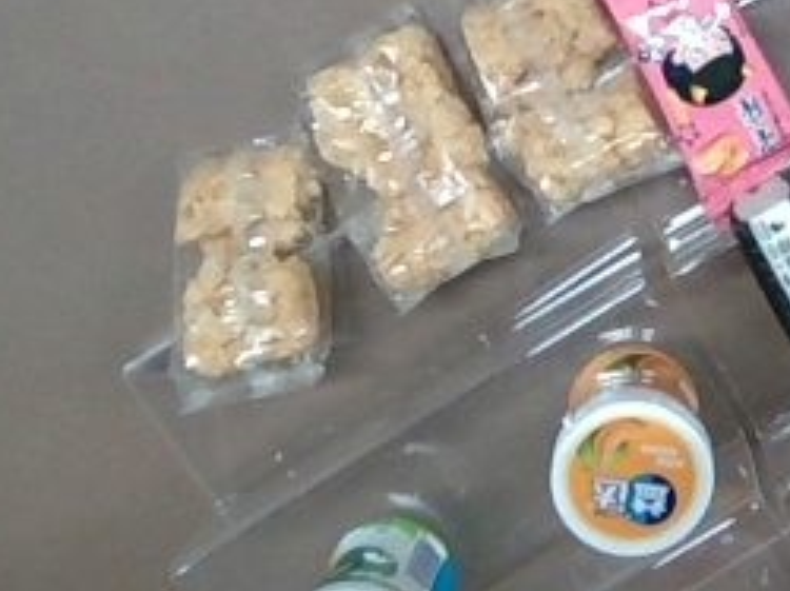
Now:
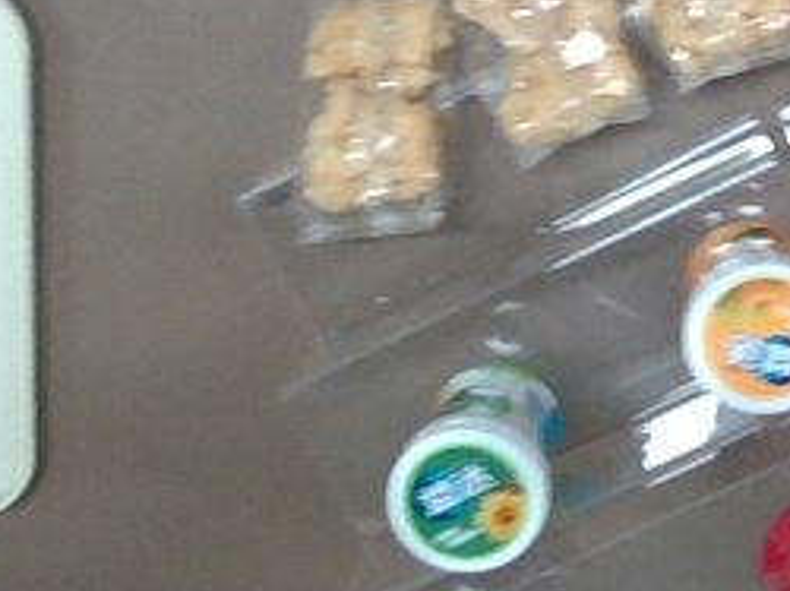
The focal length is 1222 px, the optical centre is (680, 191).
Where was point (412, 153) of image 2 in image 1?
[285, 309]
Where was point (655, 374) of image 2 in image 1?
hidden
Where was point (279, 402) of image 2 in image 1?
[187, 571]
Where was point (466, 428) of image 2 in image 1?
out of view
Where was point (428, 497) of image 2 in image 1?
out of view
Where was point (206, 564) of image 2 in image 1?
out of view
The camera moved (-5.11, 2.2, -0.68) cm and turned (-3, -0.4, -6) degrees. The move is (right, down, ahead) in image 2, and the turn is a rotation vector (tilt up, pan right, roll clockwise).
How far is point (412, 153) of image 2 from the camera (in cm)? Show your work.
In image 1: (285, 309)
Lens distortion: small
With the camera's turn undone = (285, 309) rotated by (3, 0.4, 6) degrees = (289, 203)
Disparity in x = 289 - 412 = -123 px
Pixels from centre = 289 - 680 = -391 px
Depth = (focal length × move right - pixels from centre × move ahead) / disparity = (1222 × (-5.11) - (-391) × (-0.68)) / (-123) = (-6244.42 - 265.88) / (-123) = -6510.3 / (-123) = 52.9 cm
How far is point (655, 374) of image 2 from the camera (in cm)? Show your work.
In image 1: hidden, so can't triangulate
Depth by eye ≈ 59.8 cm
